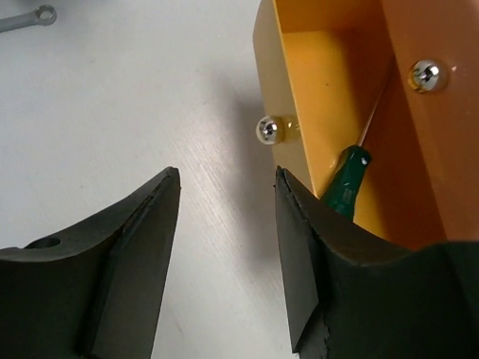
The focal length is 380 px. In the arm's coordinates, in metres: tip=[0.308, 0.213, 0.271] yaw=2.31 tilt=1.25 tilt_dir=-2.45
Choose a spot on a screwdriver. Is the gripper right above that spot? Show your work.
Screwdriver: pixel (339, 197)
Where the gripper would land: (202, 237)
Gap right in the picture ≈ 0.099 m
Gap up in the picture ≈ 0.019 m
Picture right, in the arm's axes = (cos(yaw), sin(yaw)) = (cos(2.31), sin(2.31)) = (-0.674, 0.739)
Picture up, in the arm's axes = (-sin(yaw), cos(yaw)) = (-0.739, -0.674)
Move = gap right × picture right + gap up × picture up = 0.099 × (-0.674, 0.739) + 0.019 × (-0.739, -0.674) = (-0.081, 0.060) m
Target = tip + move = (0.308, 0.213) + (-0.081, 0.060) = (0.227, 0.273) m
Length of the move = √((-0.081)² + 0.060²) = 0.101 m
Lined up (within 0.02 m)? 0.101 ≥ 0.02, so no
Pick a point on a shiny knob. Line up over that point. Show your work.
Shiny knob: pixel (427, 76)
Where the gripper would land: (202, 237)
Gap right in the picture ≈ 0.128 m
Gap up in the picture ≈ 0.078 m
Picture right, in the arm's axes = (cos(yaw), sin(yaw)) = (cos(2.31), sin(2.31)) = (-0.674, 0.739)
Picture up, in the arm's axes = (-sin(yaw), cos(yaw)) = (-0.739, -0.674)
Move = gap right × picture right + gap up × picture up = 0.128 × (-0.674, 0.739) + 0.078 × (-0.739, -0.674) = (-0.144, 0.042) m
Target = tip + move = (0.308, 0.213) + (-0.144, 0.042) = (0.164, 0.255) m
Length of the move = √((-0.144)² + 0.042²) = 0.150 m
Lined up already (within 0.02 m)? 0.150 ≥ 0.02, so no
